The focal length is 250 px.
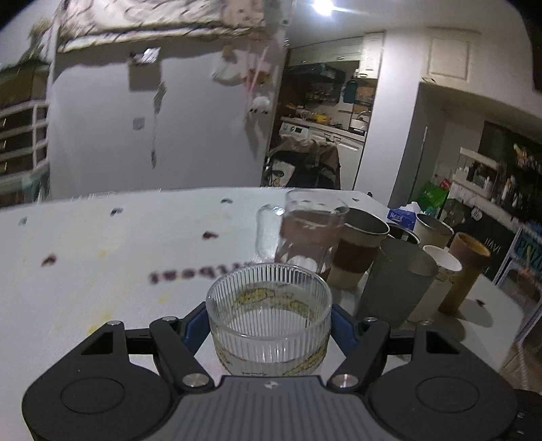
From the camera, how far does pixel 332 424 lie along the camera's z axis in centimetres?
4.4

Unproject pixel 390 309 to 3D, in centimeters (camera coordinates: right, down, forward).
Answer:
(13.0, 6.7, 24.9)

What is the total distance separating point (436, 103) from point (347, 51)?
3.593 ft

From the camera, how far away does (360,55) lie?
5.816 ft

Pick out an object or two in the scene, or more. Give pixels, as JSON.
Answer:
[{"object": "ribbed clear stemmed glass", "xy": [269, 319]}]

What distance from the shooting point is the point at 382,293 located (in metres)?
0.25

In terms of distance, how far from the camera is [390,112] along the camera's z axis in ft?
5.29

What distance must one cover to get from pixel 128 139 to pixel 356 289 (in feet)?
3.70

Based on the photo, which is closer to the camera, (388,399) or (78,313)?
(388,399)

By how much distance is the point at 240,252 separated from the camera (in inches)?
16.07

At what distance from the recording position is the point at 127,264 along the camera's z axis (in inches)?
12.98

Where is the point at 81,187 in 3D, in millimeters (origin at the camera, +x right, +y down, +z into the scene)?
(-905, -288, 941)

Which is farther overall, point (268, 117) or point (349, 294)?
point (268, 117)

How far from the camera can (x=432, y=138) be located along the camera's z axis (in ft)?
5.34

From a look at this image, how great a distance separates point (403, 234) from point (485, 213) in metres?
1.36

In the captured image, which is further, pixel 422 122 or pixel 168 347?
pixel 422 122

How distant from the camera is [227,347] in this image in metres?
0.11

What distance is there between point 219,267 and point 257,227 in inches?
3.34
